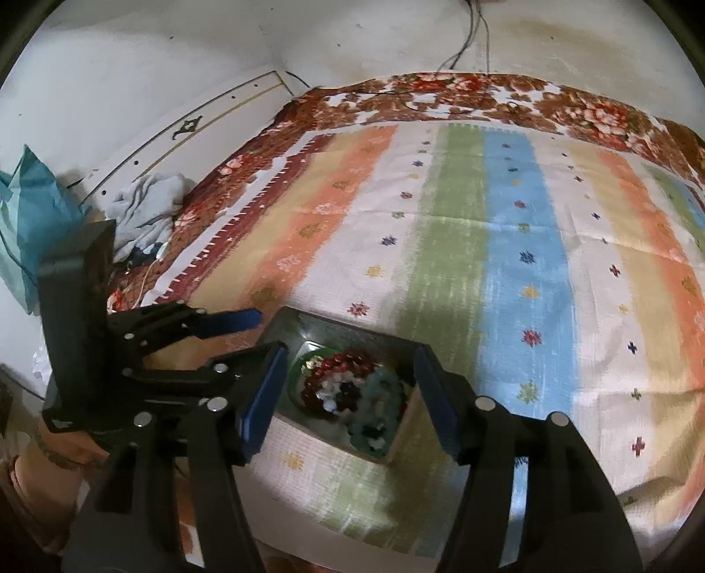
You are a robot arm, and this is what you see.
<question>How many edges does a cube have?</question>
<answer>A cube has 12 edges.</answer>
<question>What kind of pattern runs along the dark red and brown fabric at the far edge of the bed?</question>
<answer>It has a floral pattern.</answer>
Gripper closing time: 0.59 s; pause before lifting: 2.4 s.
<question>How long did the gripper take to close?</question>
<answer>The gripper took 0.59 s to close.</answer>
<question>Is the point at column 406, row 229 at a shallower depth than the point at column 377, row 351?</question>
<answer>No</answer>
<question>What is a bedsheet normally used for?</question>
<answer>It is normally used to cover a mattress so that someone can lie on it comfortably.</answer>
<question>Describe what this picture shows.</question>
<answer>Black gripper fingers reach over a tray of beaded items resting on a bed covered with a colourful striped sheet.</answer>
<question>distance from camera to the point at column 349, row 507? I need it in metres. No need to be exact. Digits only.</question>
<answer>0.18</answer>
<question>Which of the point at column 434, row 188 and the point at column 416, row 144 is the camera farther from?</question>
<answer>point at column 416, row 144</answer>
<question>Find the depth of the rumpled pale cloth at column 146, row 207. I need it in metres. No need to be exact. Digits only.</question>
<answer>0.52</answer>
